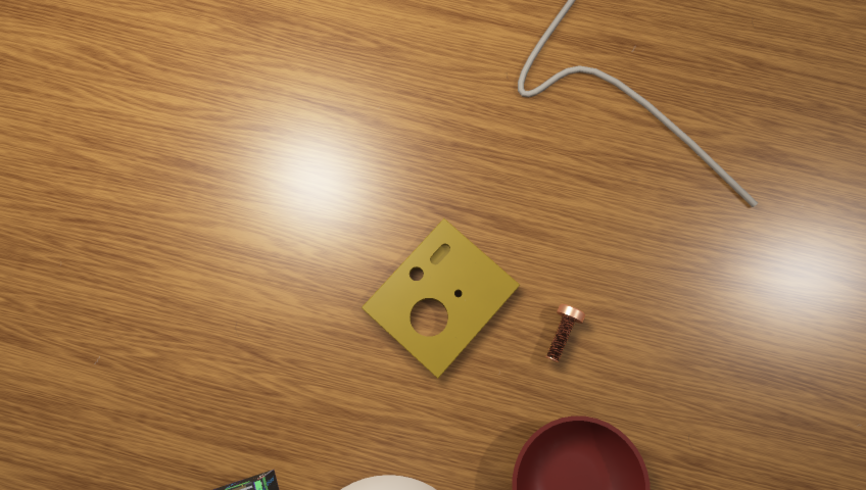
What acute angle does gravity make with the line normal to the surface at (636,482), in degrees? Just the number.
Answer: 60
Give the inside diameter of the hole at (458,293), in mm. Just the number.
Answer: 6
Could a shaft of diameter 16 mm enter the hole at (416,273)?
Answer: no
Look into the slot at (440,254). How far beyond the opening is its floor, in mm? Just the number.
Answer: 5
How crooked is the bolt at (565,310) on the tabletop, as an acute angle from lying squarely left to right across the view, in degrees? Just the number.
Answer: 65
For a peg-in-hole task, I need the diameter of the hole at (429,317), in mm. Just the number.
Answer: 27
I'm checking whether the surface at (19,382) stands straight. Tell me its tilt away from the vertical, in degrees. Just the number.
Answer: 90
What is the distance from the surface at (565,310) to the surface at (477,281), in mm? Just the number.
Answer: 64
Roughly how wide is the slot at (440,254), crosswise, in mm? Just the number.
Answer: 8
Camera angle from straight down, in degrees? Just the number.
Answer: 11
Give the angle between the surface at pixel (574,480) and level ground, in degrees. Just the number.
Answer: 0
